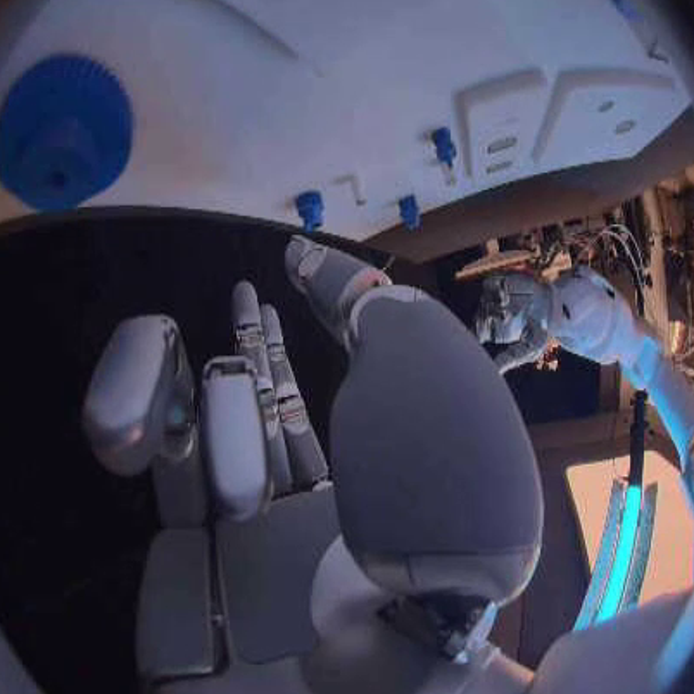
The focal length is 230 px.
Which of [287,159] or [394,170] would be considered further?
[394,170]

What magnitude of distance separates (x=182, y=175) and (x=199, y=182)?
0.013 metres

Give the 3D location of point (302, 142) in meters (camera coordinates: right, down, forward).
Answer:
(-0.024, -0.092, 0.111)

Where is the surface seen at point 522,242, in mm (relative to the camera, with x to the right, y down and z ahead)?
(1175, -560, 1264)

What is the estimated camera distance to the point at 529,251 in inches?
48.82

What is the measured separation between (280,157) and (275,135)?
0.019m

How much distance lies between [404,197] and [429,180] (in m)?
0.033

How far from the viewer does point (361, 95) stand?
88mm

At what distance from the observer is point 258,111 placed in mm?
80

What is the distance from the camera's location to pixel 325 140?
11.5 centimetres

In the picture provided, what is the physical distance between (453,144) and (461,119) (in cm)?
1.6

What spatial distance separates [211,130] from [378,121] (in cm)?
8.8

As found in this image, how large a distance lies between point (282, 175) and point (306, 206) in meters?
0.034

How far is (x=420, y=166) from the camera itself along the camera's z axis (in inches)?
6.47

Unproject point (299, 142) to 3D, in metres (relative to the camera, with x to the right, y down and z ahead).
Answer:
(-0.025, -0.092, 0.111)

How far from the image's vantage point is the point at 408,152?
144mm

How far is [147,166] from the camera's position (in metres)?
0.077

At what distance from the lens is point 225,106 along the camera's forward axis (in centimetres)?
7.0

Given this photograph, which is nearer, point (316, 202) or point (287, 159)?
point (287, 159)

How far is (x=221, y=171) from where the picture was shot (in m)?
0.110
